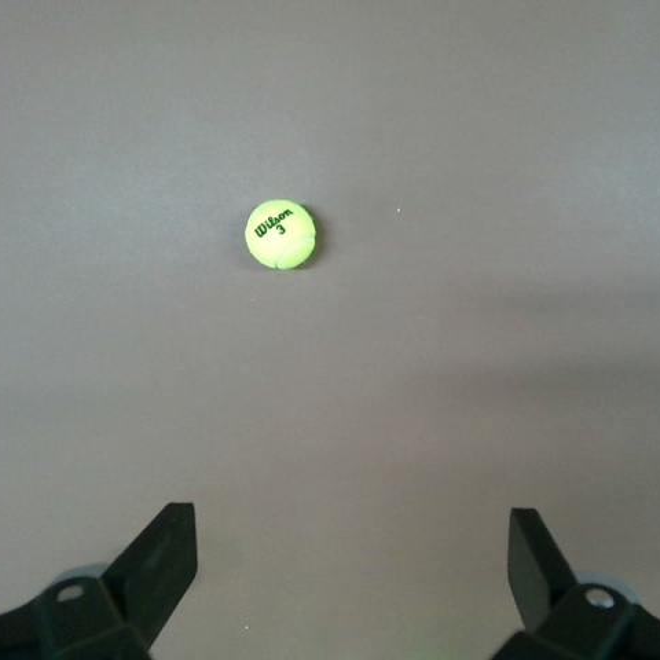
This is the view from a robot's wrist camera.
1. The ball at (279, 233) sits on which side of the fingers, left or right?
Left
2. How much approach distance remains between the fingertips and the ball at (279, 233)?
353mm
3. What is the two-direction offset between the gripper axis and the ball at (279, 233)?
Left: 91mm and up: 129mm
